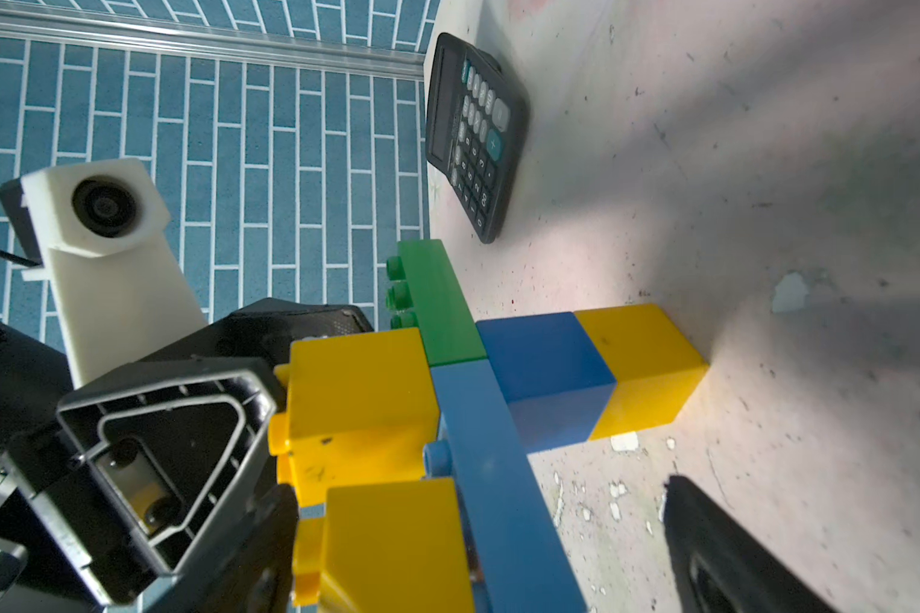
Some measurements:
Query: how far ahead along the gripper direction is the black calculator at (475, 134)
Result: Something like 28.1 centimetres.
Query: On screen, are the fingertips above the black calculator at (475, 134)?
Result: No.
